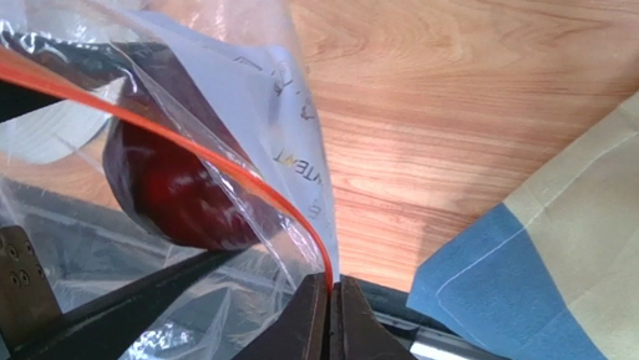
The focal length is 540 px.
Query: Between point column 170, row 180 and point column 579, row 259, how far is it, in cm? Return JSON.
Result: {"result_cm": 17.2}
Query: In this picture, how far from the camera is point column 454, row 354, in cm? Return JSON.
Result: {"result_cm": 37.1}
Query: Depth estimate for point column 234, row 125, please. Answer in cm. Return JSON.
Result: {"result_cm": 16.0}
